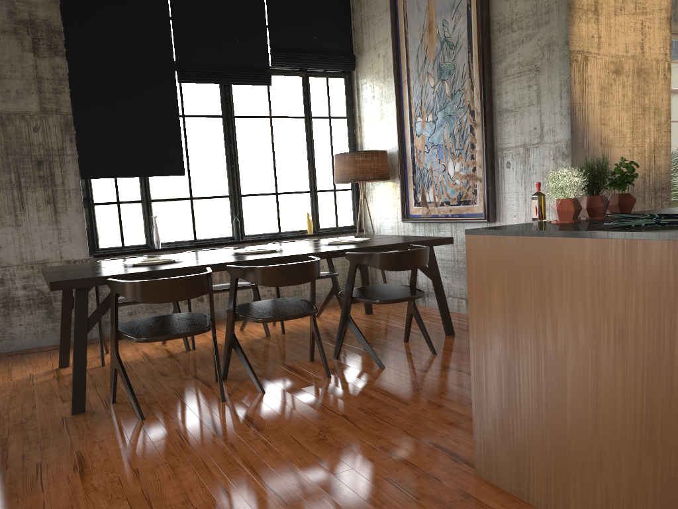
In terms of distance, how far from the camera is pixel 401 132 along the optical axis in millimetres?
7557

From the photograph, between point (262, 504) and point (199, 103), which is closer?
point (262, 504)

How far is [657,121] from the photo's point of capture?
5.97 metres

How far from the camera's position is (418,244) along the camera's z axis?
5742 millimetres

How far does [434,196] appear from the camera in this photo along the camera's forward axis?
23.4ft

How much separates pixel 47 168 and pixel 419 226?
14.7 feet

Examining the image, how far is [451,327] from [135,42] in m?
4.99

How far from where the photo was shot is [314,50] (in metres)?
8.13

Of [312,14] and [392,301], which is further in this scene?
[312,14]

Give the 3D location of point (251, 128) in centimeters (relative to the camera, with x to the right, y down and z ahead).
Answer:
(-117, -195, 788)

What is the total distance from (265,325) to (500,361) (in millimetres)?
4096

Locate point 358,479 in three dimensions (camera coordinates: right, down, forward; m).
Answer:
(0.10, 1.07, 3.05)

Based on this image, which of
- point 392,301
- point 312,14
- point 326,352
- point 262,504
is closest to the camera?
point 262,504

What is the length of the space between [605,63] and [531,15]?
835 millimetres

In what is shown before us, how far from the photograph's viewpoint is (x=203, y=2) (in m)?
7.37

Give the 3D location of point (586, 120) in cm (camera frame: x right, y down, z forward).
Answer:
(231, -143, 547)

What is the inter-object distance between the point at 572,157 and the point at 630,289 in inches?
144

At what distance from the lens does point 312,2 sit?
8.07 m

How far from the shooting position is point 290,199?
823 centimetres

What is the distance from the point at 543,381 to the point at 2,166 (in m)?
6.24

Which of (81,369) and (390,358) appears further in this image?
(390,358)

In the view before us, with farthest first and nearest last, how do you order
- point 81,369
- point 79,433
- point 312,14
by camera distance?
point 312,14, point 81,369, point 79,433

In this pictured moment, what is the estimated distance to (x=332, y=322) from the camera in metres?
7.05
